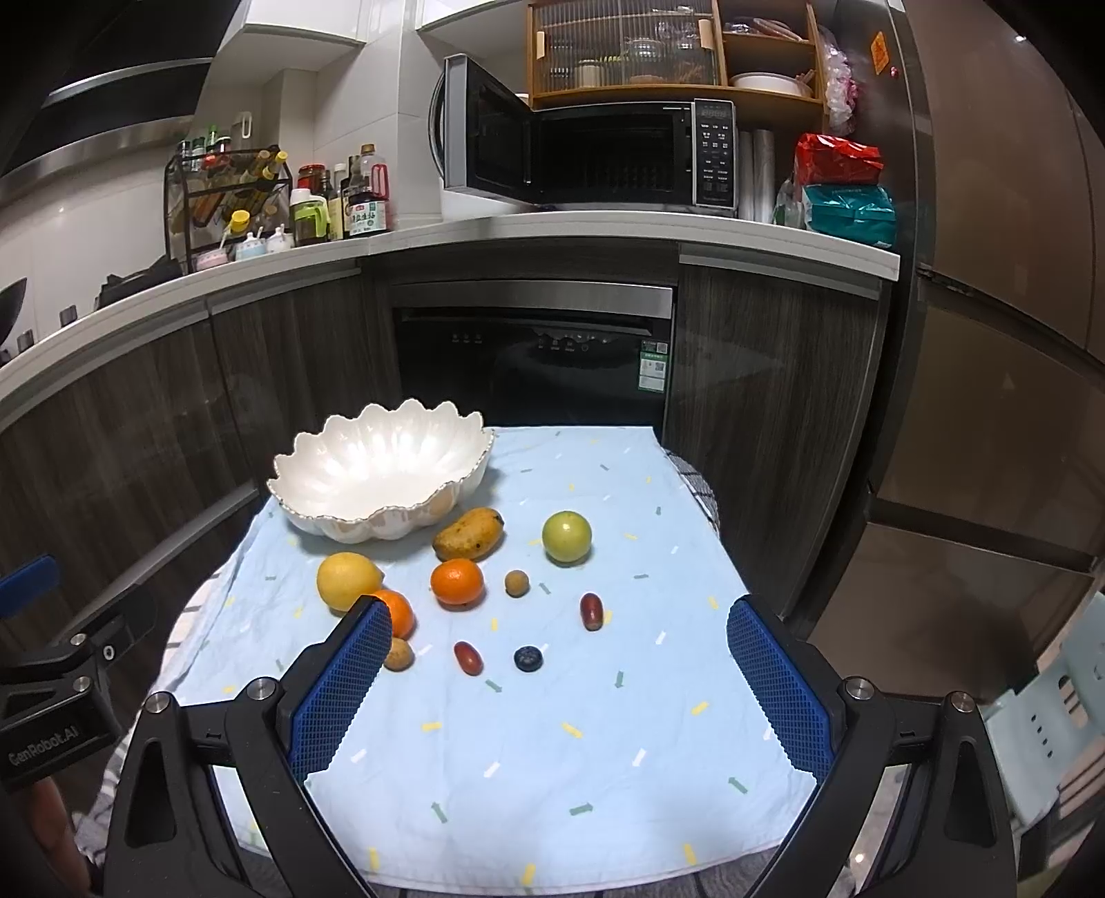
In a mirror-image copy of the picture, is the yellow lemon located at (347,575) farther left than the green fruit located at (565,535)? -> no
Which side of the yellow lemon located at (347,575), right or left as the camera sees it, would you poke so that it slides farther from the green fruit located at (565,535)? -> right
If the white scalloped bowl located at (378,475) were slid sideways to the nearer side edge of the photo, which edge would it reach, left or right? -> left
